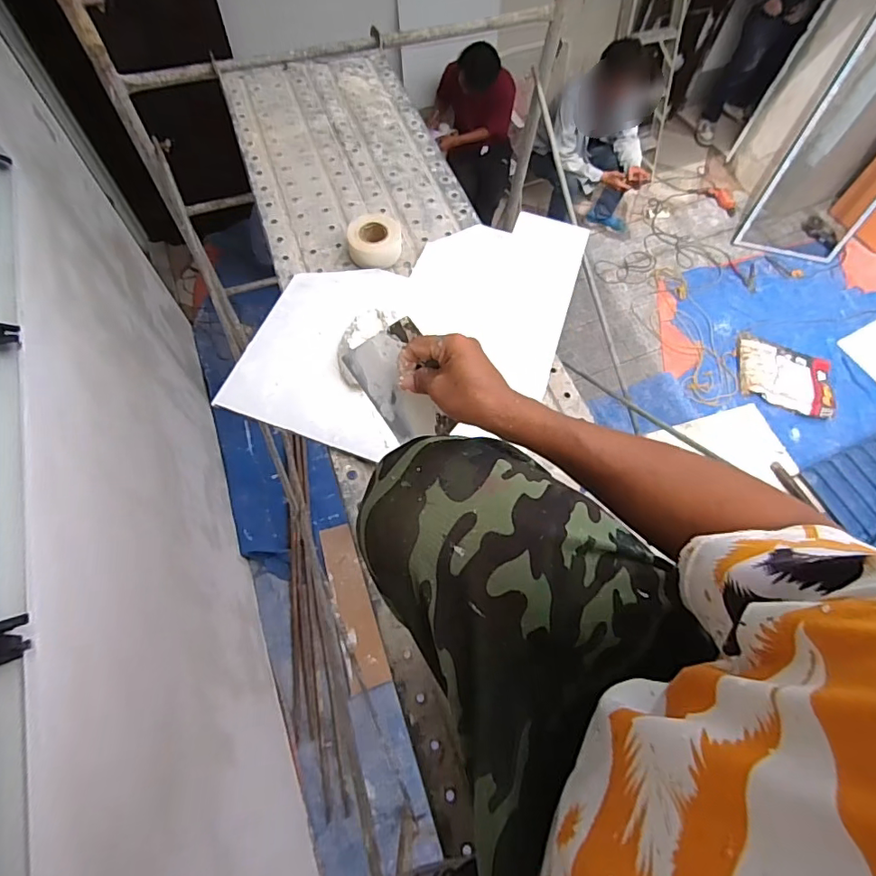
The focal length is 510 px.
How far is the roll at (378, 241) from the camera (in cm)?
98.0
